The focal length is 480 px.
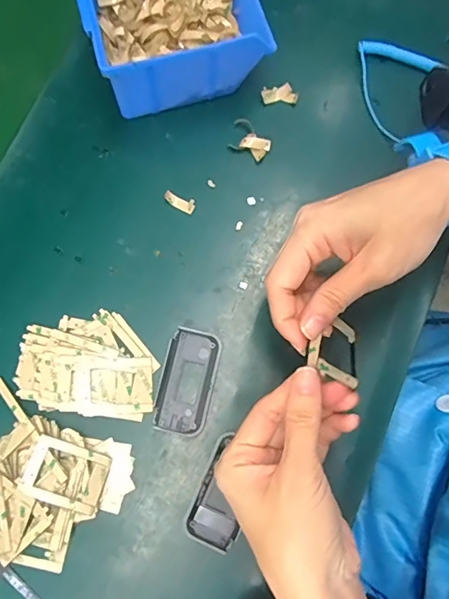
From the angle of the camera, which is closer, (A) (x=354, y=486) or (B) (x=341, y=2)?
(A) (x=354, y=486)

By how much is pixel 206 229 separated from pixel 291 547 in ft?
0.782

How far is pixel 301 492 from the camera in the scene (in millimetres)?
236

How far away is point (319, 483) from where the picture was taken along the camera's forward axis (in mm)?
242

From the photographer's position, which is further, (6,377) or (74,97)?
(74,97)

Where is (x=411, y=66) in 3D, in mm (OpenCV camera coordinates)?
(157, -196, 421)

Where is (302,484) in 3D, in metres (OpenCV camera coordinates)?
(0.040, 0.094, 0.238)

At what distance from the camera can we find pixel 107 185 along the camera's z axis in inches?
15.28

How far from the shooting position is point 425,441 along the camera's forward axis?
413mm

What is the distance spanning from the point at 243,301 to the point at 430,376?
215 mm

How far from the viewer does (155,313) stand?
36.2 cm

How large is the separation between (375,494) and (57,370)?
297 mm

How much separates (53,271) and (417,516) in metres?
0.362

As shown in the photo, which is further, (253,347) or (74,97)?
(74,97)

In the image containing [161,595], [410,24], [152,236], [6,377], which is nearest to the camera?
[161,595]

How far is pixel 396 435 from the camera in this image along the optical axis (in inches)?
17.04

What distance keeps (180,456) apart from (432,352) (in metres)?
0.295

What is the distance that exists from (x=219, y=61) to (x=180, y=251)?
0.143 m

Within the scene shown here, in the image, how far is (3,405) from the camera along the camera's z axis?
33.9 centimetres

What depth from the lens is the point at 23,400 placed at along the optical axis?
1.110 feet

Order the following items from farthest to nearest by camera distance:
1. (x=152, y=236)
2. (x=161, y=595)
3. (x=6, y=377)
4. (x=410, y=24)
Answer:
1. (x=410, y=24)
2. (x=152, y=236)
3. (x=6, y=377)
4. (x=161, y=595)

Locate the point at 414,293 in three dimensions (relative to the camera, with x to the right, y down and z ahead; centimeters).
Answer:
(13.9, -0.4, 35.5)

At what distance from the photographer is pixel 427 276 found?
0.352m
